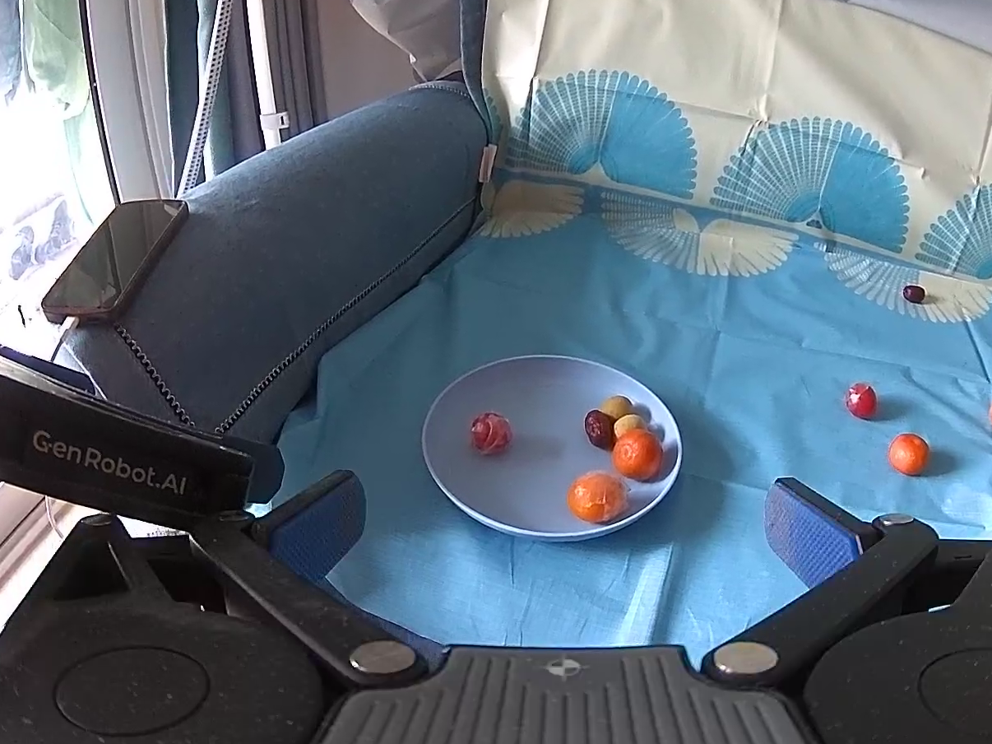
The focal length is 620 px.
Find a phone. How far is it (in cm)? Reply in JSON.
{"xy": [116, 270], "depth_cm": 36.1}
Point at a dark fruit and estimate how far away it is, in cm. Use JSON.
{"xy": [914, 295], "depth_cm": 68.1}
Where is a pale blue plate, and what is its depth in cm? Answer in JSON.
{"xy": [523, 517], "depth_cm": 41.5}
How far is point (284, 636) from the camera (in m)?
0.062
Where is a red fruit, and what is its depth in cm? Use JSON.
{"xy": [860, 399], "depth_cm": 51.2}
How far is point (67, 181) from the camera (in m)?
1.275
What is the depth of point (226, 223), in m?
0.456
